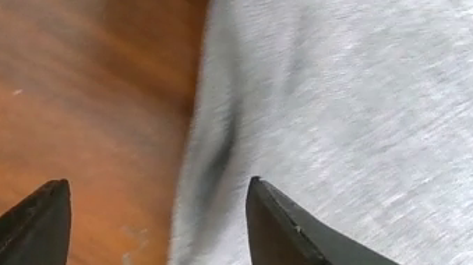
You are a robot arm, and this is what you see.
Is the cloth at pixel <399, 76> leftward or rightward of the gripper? Right
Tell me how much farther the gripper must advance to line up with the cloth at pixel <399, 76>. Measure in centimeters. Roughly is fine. 5 centimeters
